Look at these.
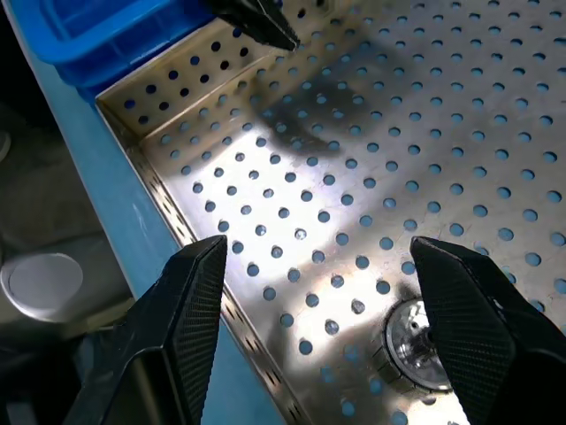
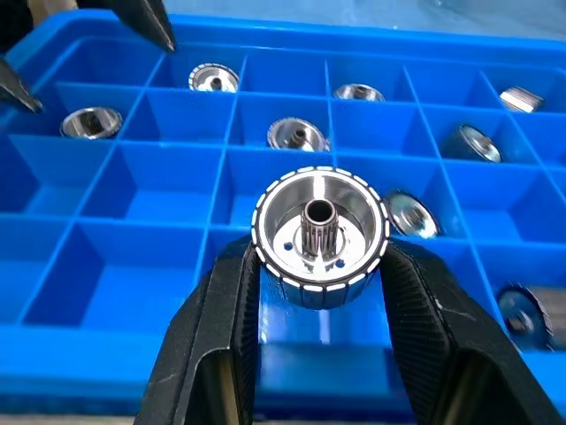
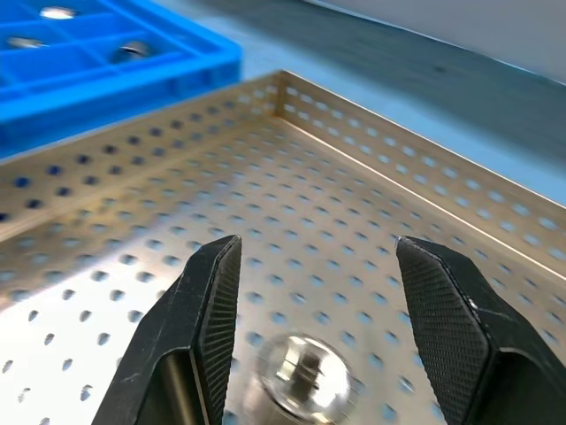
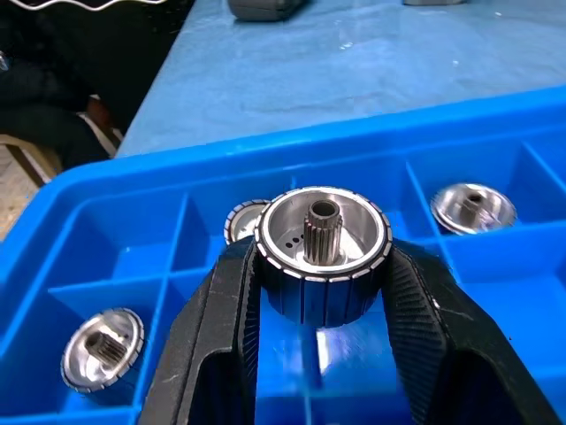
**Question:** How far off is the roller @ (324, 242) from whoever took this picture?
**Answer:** 8.3 centimeters

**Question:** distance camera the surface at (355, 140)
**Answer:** 15.3 centimeters

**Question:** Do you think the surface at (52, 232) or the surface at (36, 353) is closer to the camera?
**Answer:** The surface at (36, 353)

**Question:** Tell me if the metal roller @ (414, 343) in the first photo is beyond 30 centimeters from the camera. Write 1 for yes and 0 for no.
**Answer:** 0

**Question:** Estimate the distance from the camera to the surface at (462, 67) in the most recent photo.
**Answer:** 28.7 centimeters

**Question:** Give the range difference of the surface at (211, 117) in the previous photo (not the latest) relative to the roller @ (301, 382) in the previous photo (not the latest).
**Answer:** 12.5 centimeters

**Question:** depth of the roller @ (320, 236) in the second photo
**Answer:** 8.6 centimeters

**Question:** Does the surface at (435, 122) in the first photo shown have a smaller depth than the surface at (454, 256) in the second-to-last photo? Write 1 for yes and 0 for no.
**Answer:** 0

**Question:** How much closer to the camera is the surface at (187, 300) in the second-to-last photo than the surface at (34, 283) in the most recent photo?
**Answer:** 7.8 centimeters

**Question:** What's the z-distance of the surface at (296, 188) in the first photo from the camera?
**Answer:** 18.1 centimeters

